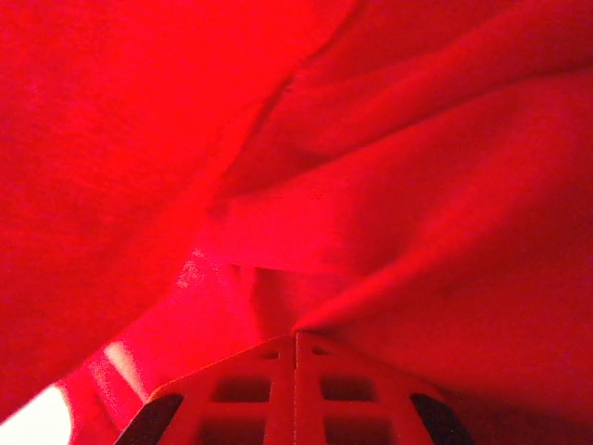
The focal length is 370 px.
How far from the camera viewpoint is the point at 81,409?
0.516 ft

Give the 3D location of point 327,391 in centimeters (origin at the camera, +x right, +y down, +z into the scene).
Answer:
(0.7, 3.4, 7.3)

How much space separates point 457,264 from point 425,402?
0.03 m

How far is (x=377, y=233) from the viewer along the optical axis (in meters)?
0.10

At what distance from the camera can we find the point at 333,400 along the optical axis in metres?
0.07

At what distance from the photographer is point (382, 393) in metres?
0.07

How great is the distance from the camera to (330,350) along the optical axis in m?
0.08

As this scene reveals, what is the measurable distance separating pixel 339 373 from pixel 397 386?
12mm

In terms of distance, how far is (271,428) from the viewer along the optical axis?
0.06 m

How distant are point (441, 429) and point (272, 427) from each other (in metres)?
0.03

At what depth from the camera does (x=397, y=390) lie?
0.212 feet

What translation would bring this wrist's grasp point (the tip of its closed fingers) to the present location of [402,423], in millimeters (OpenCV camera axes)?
(16, -3, -38)

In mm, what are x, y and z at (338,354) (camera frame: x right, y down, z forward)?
(10, 29, 79)

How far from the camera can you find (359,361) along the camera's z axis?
0.248 ft

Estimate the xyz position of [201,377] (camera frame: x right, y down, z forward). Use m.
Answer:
(-0.018, 0.030, 0.069)

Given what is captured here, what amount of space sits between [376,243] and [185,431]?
0.06m

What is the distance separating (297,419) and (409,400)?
0.02m

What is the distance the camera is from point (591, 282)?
0.227 ft
